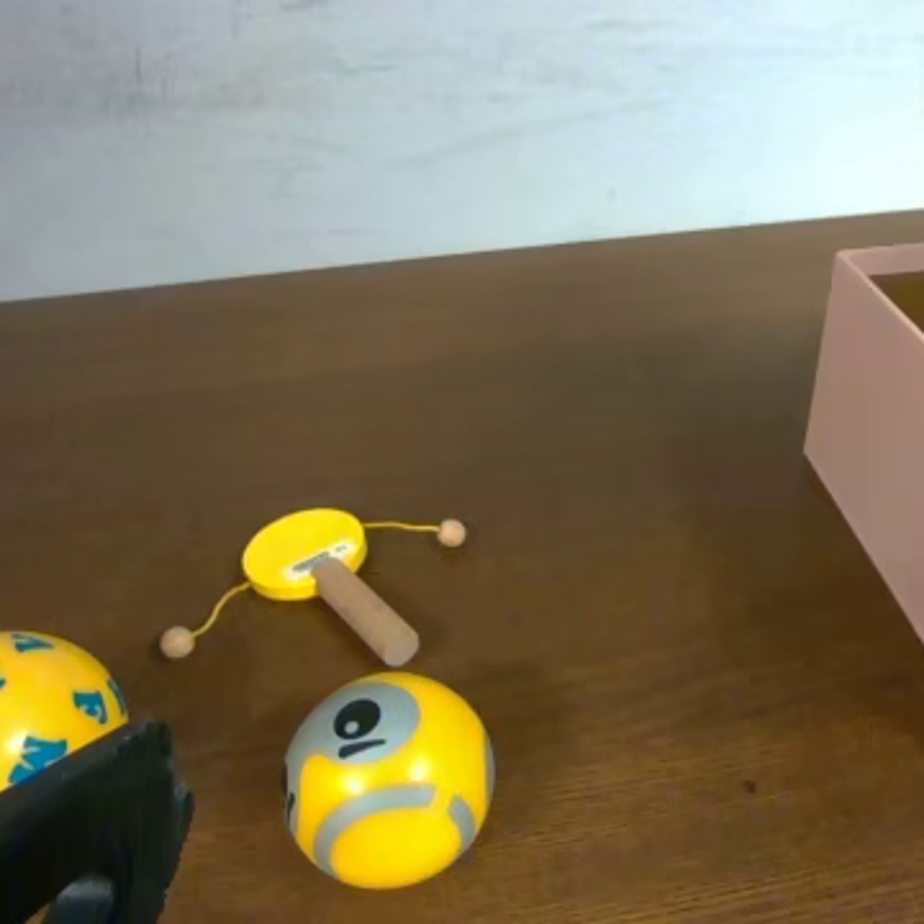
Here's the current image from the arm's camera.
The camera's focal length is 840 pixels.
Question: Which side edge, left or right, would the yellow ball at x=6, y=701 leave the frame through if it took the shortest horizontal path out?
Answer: Left

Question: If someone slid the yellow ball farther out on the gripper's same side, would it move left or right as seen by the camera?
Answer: Left

